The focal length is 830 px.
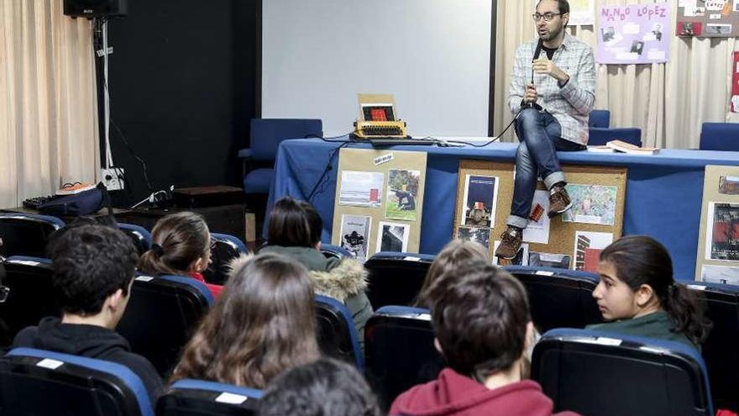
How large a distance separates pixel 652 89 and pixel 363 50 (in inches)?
95.8

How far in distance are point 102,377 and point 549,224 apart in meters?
3.14

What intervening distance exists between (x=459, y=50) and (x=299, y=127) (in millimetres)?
1532

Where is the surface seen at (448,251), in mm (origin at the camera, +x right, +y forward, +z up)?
(229, 2400, -126)

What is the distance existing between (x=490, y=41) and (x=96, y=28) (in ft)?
9.43

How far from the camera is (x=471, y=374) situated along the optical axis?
1.40 m

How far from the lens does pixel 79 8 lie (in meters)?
5.75

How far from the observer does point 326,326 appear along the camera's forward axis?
2244 mm

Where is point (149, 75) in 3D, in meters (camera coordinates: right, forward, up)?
(-1.77, 6.68, 1.07)

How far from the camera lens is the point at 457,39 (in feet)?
20.5

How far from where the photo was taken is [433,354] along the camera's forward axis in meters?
2.21

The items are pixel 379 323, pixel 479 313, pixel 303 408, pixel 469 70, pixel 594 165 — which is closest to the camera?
pixel 303 408

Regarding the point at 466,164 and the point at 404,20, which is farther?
the point at 404,20

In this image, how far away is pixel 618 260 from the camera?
2348 millimetres

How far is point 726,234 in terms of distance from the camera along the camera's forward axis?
3.96 m

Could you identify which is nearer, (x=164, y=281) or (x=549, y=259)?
(x=164, y=281)

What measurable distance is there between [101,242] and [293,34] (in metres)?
5.31

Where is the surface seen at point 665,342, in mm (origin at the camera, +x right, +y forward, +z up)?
(655, 1838, -297)

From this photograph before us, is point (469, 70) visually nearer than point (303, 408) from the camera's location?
No

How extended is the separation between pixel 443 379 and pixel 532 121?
3.08 meters

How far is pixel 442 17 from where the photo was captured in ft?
20.7

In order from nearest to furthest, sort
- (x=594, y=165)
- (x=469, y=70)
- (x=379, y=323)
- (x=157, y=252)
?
(x=379, y=323)
(x=157, y=252)
(x=594, y=165)
(x=469, y=70)

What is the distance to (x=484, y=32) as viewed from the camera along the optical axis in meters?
6.06
